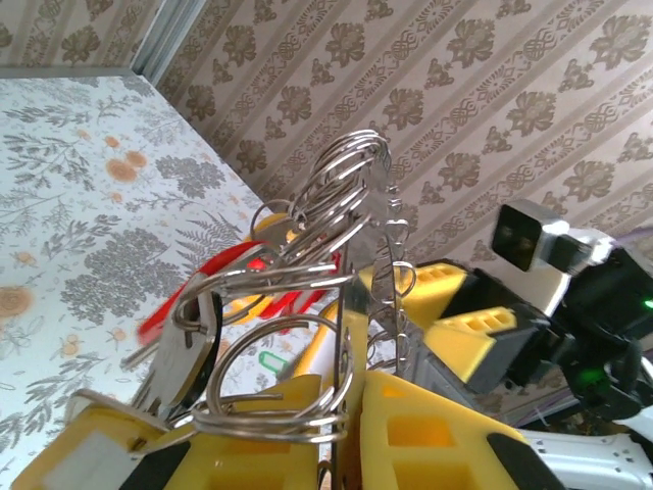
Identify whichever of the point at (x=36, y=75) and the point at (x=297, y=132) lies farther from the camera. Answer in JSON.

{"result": "point at (x=297, y=132)"}

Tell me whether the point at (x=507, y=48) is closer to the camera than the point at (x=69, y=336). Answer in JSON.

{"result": false}

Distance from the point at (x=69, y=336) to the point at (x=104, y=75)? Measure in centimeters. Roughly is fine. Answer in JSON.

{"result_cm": 48}

